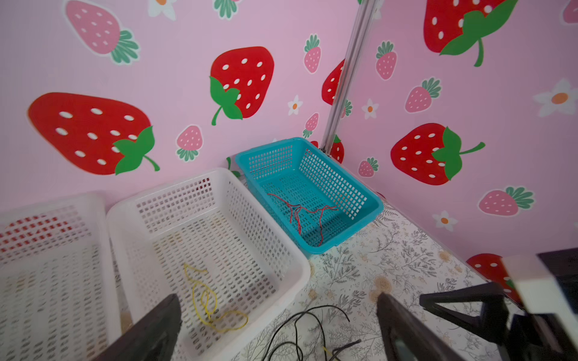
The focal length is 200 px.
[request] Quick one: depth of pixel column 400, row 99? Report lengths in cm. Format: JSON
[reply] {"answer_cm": 60.2}
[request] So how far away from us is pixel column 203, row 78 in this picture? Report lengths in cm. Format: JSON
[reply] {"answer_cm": 46.5}
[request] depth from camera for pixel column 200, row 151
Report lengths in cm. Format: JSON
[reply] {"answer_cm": 56.2}
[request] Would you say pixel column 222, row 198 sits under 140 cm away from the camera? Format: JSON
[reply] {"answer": true}
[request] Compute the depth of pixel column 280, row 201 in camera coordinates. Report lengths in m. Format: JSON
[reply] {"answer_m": 0.608}
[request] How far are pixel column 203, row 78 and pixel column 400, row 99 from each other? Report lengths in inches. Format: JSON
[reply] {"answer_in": 21.7}
